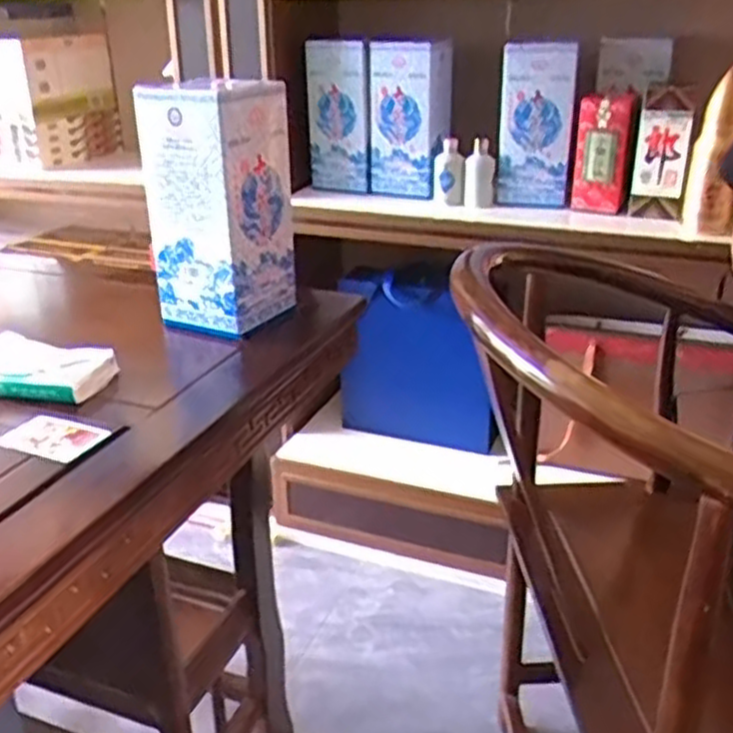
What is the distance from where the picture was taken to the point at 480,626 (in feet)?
4.89

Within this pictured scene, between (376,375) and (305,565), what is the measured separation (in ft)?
1.45

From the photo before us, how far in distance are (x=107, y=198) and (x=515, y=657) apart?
1347mm

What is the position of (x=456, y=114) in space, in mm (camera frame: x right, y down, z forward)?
(179, -500, 1543)

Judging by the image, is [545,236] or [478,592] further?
[478,592]

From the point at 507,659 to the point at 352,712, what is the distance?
1.064 ft

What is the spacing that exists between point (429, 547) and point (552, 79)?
3.091 feet

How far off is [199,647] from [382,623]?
1.805 feet

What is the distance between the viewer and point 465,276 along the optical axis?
745 mm

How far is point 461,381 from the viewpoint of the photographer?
5.257ft

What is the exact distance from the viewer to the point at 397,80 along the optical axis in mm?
1480

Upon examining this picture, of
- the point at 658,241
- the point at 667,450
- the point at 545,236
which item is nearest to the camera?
the point at 667,450

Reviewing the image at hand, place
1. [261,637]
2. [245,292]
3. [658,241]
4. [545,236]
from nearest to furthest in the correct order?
[245,292] → [261,637] → [658,241] → [545,236]

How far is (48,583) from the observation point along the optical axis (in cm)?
58.7

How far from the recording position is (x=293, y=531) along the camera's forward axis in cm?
175.5

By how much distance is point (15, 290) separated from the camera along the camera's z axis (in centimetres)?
217.6

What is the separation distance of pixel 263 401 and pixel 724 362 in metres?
0.91

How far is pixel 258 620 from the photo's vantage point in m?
1.11

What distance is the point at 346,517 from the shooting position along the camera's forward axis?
5.537 ft

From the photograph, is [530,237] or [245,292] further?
[530,237]

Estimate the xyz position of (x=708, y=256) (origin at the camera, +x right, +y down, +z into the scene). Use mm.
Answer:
(546, -176, 1244)

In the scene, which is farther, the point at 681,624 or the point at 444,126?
the point at 444,126

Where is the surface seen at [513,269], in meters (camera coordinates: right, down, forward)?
(0.186, -0.123, 0.985)
